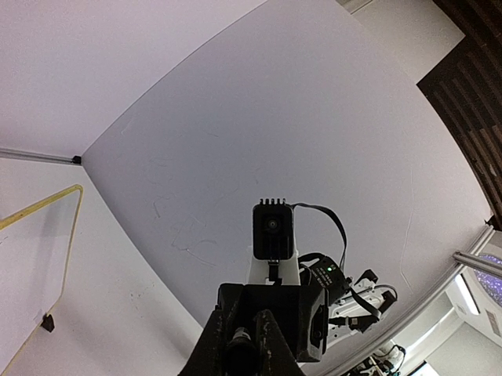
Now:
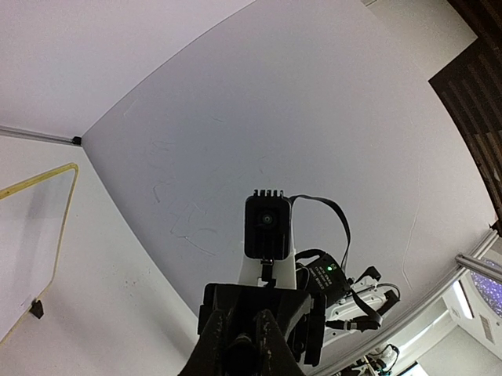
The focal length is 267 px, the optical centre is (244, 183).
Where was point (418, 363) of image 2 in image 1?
[427, 362]
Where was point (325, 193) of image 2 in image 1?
[321, 201]
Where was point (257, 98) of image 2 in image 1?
[250, 111]
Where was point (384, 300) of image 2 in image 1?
[382, 300]
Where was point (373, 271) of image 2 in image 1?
[370, 274]
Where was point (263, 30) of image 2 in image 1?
[252, 44]
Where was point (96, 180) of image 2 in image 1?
[97, 198]
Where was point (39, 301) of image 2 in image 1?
[50, 316]
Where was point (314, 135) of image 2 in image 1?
[306, 145]
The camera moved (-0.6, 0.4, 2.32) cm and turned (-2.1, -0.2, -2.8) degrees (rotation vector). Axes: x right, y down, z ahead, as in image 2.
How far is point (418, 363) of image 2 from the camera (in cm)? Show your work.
Same point in image 1: (427, 362)
Lens distortion: too large to triangulate
Estimated depth ≈ 355.0 cm
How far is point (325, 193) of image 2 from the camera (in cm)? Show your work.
Same point in image 1: (321, 201)
Lens distortion: small
Corrected for the turn = (321, 201) rotated by (2.1, 0.2, 2.8) degrees = (321, 195)
Disparity in x = 321 - 325 = -4 px, too small to triangulate
Estimated depth ≈ 67.5 cm
